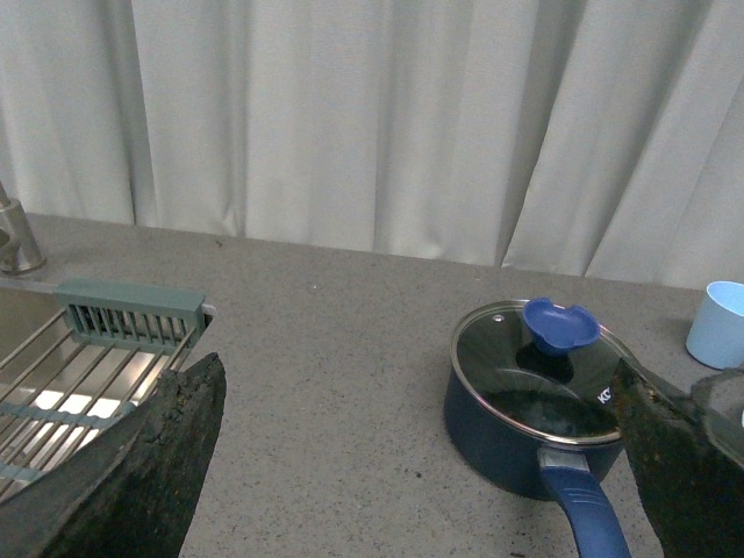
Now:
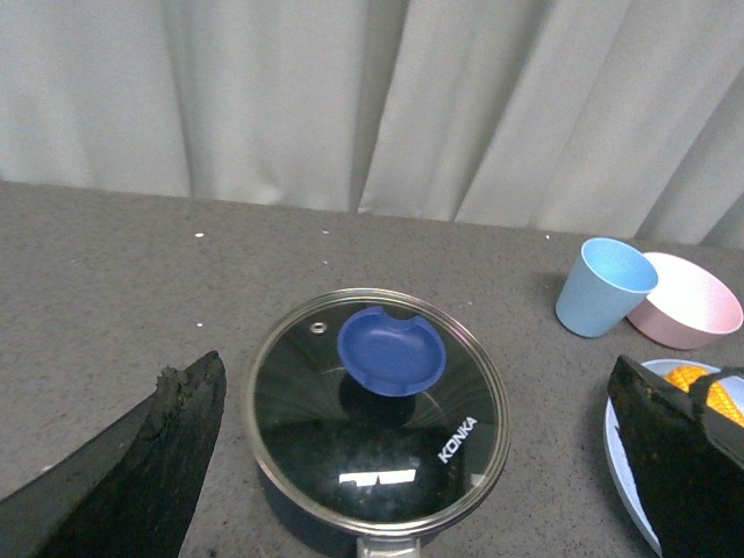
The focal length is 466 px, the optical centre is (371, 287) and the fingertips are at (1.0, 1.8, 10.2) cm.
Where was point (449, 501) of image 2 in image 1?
[608, 428]
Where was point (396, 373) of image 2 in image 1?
[565, 336]
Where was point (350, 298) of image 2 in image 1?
[517, 305]
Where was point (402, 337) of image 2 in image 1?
[566, 317]
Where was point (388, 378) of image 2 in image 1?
[559, 338]
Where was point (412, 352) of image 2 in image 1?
[574, 326]
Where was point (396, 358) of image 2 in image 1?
[564, 328]
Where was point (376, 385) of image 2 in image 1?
[551, 341]
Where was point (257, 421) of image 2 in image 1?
[461, 368]
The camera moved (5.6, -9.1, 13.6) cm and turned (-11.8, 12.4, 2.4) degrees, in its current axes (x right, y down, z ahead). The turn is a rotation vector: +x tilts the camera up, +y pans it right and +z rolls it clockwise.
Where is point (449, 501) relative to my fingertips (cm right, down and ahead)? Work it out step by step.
In image 1: (608, 428)
Lens distortion: small
Corrected for the turn = (608, 428) rotated by (11.8, -12.4, -2.4) degrees = (489, 314)
Disparity in y = 314 - 501 = -187 px
Pixels from centre = 314 - 287 = 27 px
Depth = (focal length · move down - pixels from centre · move ahead) / disparity = (466 · (-9.1) - 27 · 13.6) / (-187) = (-4240.6 - 367.2) / (-187) = -4607.8 / (-187) = 24.6 cm
Right of the camera ≈ 4.2 cm
Down from the camera ≈ 11.5 cm
From the fingertips = (right, down, depth) - fingertips = (4.2, 11.5, 24.6) - (1.0, 1.8, 10.2) = (3.2, 9.7, 14.4) cm
Would the fingertips close on that exact spot? no
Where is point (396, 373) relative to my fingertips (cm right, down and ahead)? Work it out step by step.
In image 1: (565, 336)
Lens distortion: small
Corrected for the turn = (565, 336) rotated by (11.8, -12.4, -2.4) degrees = (455, 234)
Disparity in y = 234 - 373 = -139 px
Pixels from centre = 234 - 287 = -53 px
Depth = (focal length · move down - pixels from centre · move ahead) / disparity = (466 · (-9.1) - (-53) · 13.6) / (-139) = (-4240.6 - (-720.8)) / (-139) = -3519.8 / (-139) = 25.3 cm
Right of the camera = (x - centre x) · depth / focal length = (396 - 371) · 25.3 / 466 = 1.4 cm
Down from the camera = (y - centre y) · depth / focal length = (373 - 287) · 25.3 / 466 = 4.7 cm
From the fingertips = (right, down, depth) - fingertips = (1.4, 4.7, 25.3) - (1.0, 1.8, 10.2) = (0.4, 2.9, 15.1) cm
Would the fingertips close on that exact spot? no
